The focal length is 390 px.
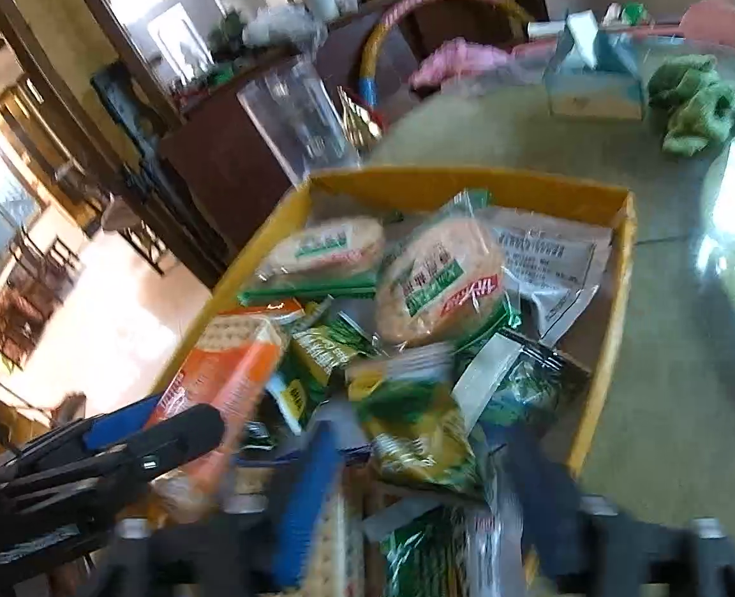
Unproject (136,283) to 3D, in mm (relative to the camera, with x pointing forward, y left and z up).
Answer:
(2418, 1629, 136)

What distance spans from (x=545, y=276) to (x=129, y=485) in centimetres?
19.6

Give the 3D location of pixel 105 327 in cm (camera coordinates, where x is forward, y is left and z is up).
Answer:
(231.9, 186.5, -15.6)

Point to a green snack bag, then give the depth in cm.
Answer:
(423, 575), 10.4 cm

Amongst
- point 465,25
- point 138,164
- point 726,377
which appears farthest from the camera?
point 465,25

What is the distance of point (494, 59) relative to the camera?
445mm

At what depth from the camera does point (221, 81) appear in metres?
0.951

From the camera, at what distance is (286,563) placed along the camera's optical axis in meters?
0.065

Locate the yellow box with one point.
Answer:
[614, 269]

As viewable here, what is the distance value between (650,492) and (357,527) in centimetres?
14.1

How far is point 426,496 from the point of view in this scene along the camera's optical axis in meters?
0.121

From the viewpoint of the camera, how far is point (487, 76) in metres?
0.412

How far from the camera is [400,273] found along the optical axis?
0.200 metres

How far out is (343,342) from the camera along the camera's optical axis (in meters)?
0.186

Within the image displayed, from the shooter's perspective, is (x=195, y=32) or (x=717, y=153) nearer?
(x=717, y=153)

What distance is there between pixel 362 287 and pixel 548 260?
0.305ft

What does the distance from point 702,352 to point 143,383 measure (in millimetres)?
2075

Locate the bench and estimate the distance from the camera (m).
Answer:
(711, 486), 0.119 m

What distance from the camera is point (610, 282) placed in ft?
0.499

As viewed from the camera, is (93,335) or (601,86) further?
(93,335)
